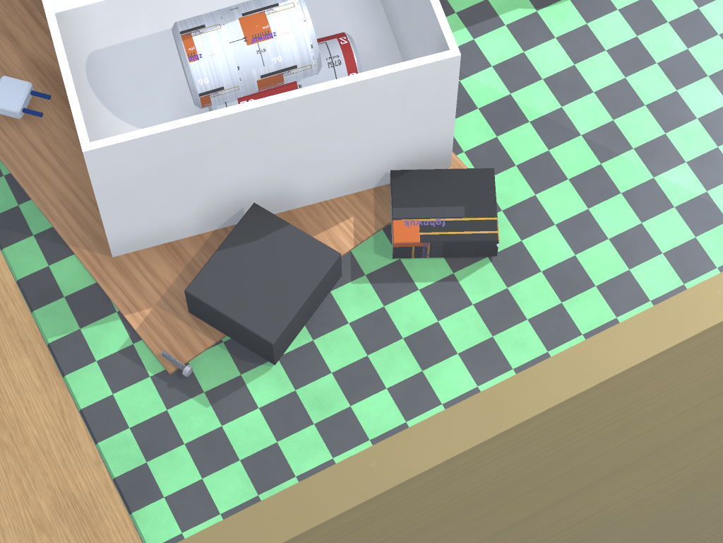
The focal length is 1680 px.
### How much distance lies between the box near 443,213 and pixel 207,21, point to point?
0.25 m

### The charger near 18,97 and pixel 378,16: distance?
0.33 m

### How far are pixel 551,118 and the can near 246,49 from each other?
0.29 m

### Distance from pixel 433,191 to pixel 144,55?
0.30 m

